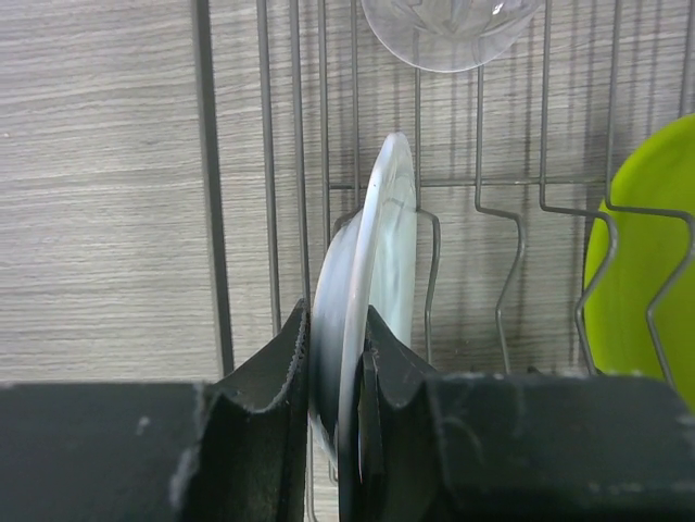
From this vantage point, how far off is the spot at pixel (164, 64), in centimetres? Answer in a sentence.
Measured from the camera, the spot at pixel (164, 64) is 23.6 cm away.

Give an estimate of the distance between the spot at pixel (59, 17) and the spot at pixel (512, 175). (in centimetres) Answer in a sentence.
The spot at pixel (59, 17) and the spot at pixel (512, 175) are 26.7 cm apart.

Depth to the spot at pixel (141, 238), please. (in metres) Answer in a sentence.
In this image, the depth of the spot at pixel (141, 238) is roughly 0.253 m.

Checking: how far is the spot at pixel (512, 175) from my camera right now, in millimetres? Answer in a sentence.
The range from the camera to the spot at pixel (512, 175) is 228 mm.

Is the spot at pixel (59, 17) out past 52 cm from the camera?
no

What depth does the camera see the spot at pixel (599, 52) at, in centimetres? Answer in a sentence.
Measured from the camera, the spot at pixel (599, 52) is 21.4 cm away.

